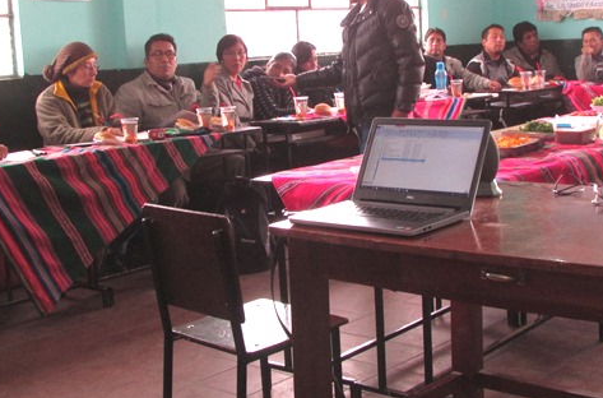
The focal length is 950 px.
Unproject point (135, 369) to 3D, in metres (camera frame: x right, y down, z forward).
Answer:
(-0.62, 0.64, 3.58)

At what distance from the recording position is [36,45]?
5.68m

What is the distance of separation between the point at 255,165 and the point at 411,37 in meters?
1.99

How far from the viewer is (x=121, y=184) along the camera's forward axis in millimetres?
4492

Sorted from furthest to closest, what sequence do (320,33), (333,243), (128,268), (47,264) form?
1. (320,33)
2. (128,268)
3. (47,264)
4. (333,243)

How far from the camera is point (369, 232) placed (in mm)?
2113

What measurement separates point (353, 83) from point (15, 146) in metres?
2.15

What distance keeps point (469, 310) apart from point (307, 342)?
2.12 ft

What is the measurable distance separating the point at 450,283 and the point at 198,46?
4824 mm

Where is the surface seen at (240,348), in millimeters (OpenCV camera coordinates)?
(-153, 375, 2393)

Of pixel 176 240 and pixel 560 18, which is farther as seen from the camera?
pixel 560 18

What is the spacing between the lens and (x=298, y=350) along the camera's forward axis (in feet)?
7.48

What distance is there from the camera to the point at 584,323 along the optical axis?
12.6ft

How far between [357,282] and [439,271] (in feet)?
0.74

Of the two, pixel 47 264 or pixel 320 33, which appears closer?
pixel 47 264

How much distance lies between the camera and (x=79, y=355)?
3.80 meters

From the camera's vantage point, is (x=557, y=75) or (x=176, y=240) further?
(x=557, y=75)

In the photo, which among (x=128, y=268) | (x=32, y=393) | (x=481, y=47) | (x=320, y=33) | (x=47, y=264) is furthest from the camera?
(x=481, y=47)

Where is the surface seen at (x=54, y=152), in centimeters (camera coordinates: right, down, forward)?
(-115, -22, 444)

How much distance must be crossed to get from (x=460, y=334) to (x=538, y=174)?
74cm

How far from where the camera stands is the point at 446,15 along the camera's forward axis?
9.01 m

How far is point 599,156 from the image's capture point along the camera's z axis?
11.6 feet

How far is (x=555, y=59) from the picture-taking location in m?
8.92
